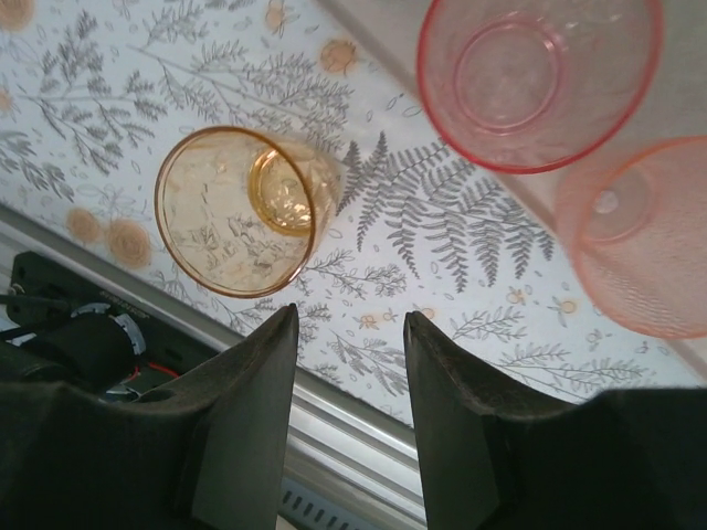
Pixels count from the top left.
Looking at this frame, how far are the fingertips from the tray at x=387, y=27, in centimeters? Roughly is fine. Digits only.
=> 18
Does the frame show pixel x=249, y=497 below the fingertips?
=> yes
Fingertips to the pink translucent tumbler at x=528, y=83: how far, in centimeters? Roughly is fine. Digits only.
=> 18
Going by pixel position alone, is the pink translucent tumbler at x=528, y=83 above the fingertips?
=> yes
